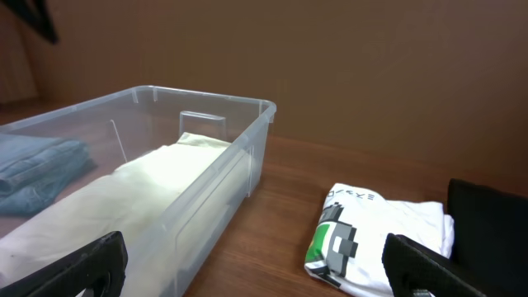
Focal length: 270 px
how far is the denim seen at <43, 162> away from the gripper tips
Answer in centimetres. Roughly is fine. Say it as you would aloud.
thirty-nine centimetres
